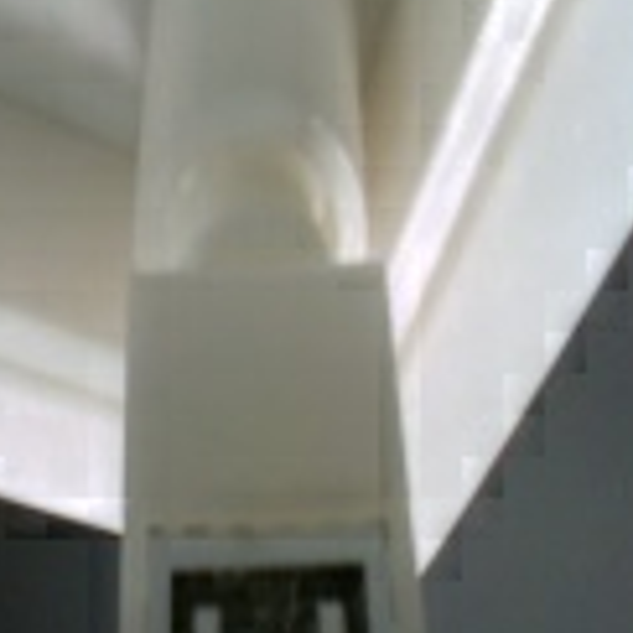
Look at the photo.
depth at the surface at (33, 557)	0.200 m
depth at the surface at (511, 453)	0.191 m
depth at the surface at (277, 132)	0.106 m
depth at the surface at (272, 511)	0.078 m
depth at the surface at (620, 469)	0.195 m
